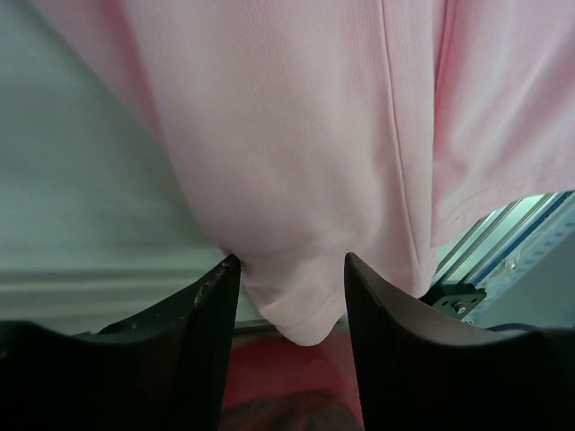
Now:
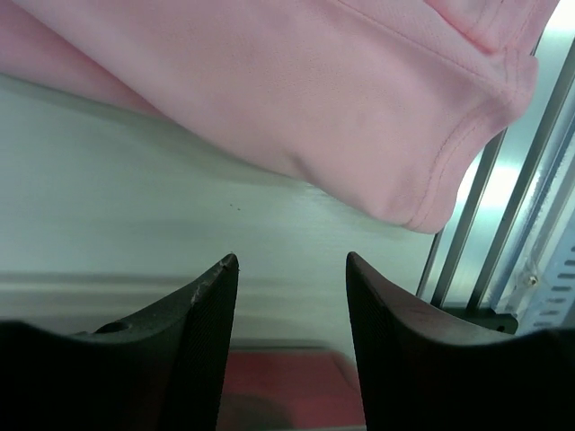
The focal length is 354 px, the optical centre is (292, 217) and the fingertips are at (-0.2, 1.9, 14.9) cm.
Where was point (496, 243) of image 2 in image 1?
[502, 240]
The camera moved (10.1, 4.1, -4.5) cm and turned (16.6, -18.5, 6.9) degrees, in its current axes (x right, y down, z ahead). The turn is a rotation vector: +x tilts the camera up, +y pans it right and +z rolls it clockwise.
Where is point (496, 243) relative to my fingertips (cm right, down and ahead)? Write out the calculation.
In image 1: (502, 240)
Lens distortion: small
Without the rotation = (502, 240) rotated by (-16.6, 18.5, -6.9) degrees = (735, 329)
Shift in x = 735 − 496 = 239 px
Pixels from centre = 735 − 292 = 443 px
Depth = (focal length × move right − pixels from centre × move ahead) ÷ shift = (354 × 10.1 − 443 × (-4.5)) ÷ 239 = (3575.4 − (-1993.5)) ÷ 239 = 5568.9 ÷ 239 = 23.3 cm
Right of the camera ≈ 13.6 cm
Down from the camera ≈ 1.8 cm
From the fingertips = (right, down, depth) − fingertips = (13.6, 1.8, 23.3) − (-0.2, 1.9, 14.9) = (13.8, -0.1, 8.4) cm
Would closing now pinch that exact spot? no
